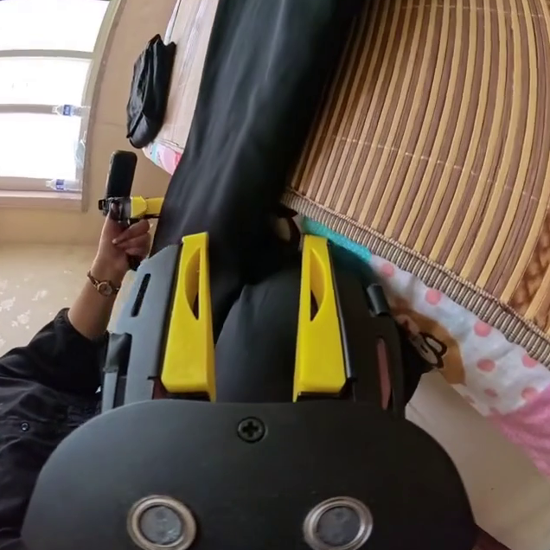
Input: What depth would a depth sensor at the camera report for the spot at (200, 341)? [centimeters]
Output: 7 centimeters.
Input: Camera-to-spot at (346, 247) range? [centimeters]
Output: 14 centimeters.
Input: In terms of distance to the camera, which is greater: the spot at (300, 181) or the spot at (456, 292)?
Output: The spot at (300, 181).
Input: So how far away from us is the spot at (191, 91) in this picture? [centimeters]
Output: 33 centimeters.
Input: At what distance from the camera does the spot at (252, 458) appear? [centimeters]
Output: 4 centimeters.
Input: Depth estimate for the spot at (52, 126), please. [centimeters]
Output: 81 centimeters.
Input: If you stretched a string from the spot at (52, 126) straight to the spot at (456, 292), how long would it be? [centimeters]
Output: 172 centimeters.
